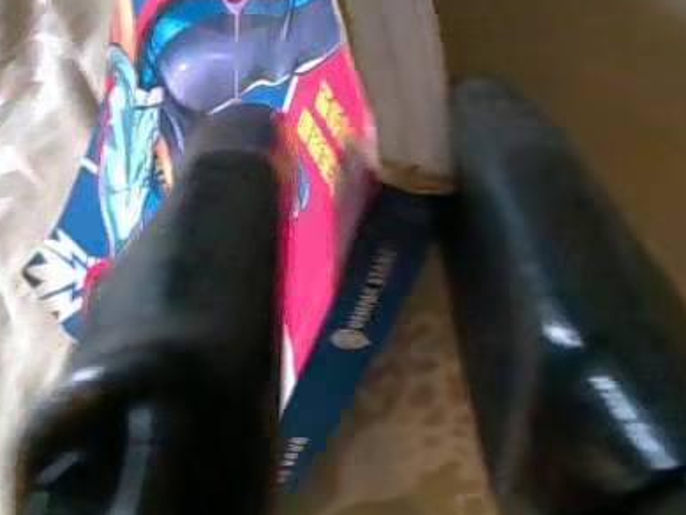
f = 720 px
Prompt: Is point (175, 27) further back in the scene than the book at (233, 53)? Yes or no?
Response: yes

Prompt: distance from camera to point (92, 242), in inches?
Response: 9.9 in

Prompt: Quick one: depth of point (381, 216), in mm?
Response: 85 mm

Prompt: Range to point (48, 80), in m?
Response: 0.252 m

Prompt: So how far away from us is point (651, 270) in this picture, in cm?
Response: 7.4 cm

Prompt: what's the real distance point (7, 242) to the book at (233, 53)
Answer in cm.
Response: 17.4 cm

